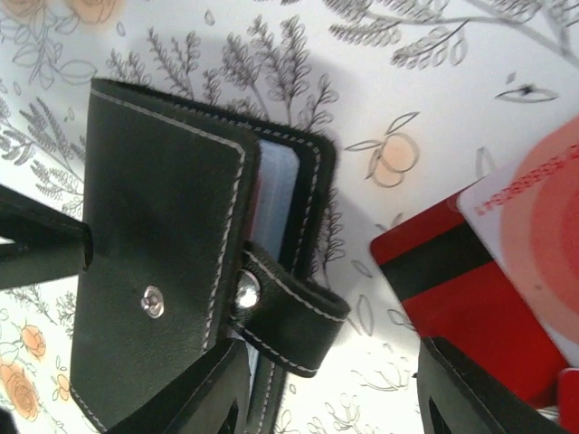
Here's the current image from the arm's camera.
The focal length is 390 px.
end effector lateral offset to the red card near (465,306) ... 3.1 cm right.
